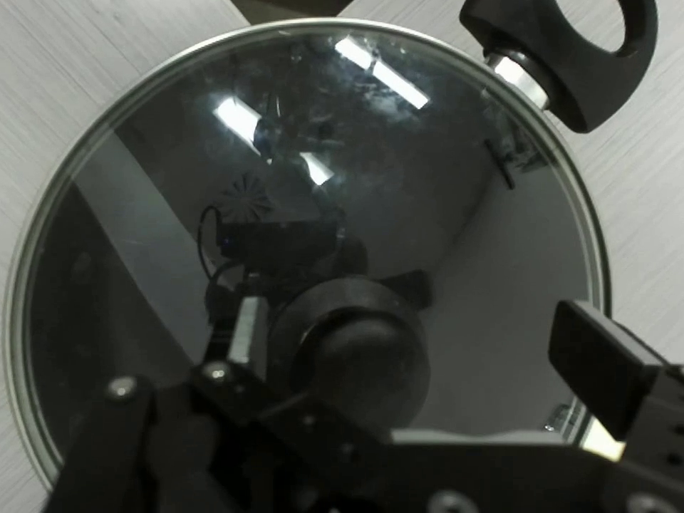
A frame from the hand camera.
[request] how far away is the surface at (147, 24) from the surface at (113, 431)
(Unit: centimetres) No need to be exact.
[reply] The surface at (113, 431) and the surface at (147, 24) are 25 centimetres apart.
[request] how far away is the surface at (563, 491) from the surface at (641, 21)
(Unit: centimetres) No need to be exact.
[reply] The surface at (641, 21) and the surface at (563, 491) are 20 centimetres apart.
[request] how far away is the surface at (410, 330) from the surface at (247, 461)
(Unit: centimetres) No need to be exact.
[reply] The surface at (247, 461) and the surface at (410, 330) are 9 centimetres apart.
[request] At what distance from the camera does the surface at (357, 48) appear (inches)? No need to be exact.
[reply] Seen from the camera, the surface at (357, 48) lies at a depth of 8 inches.
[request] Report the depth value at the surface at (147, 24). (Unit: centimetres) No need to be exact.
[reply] The z-distance from the camera to the surface at (147, 24) is 28 centimetres.
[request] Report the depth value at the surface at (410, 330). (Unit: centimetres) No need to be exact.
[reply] From the viewpoint of this photo, the surface at (410, 330) is 17 centimetres away.
